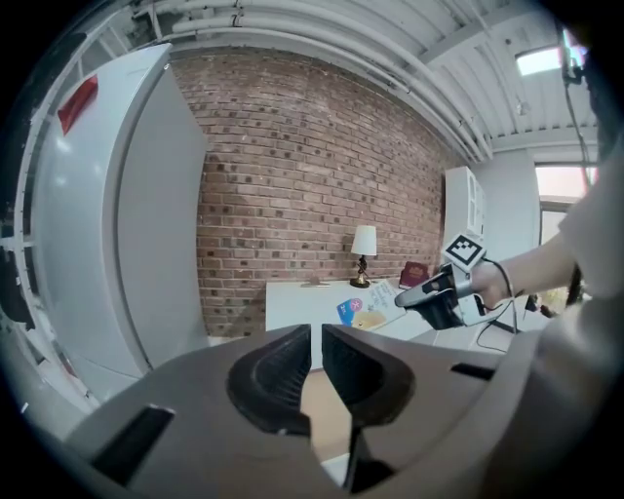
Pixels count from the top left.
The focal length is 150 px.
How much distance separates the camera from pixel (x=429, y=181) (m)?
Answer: 1.198
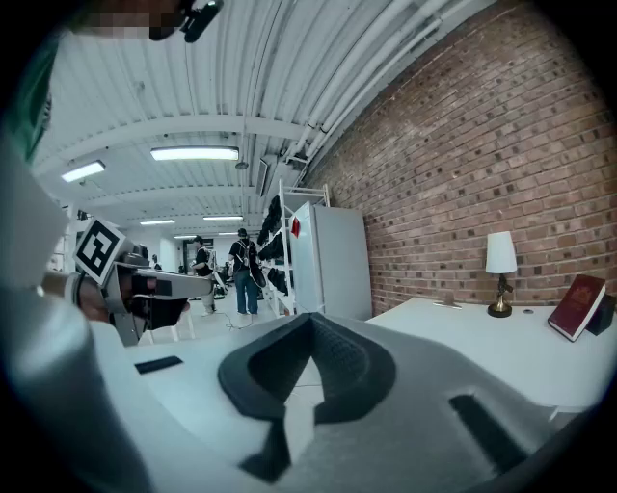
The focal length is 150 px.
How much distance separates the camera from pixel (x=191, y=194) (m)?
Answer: 2.789
